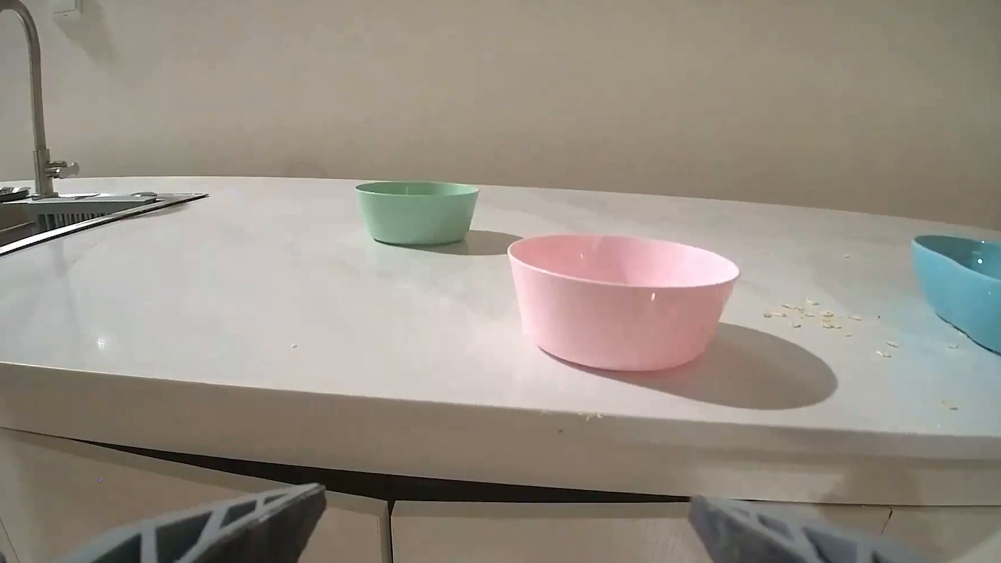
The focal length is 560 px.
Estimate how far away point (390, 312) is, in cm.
34.6
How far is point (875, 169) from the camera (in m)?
1.084
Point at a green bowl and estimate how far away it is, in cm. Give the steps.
Location: (402, 210)
Edge pixels: (361, 213), (472, 213)
Size in pixels = 472 − 361 = 111 px
Actual size ≈ 10.1 cm
Depth = focal length × actual size / size in pixels = 560 × 10.1 / 111 = 51.0 cm
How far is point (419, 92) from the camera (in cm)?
106.1
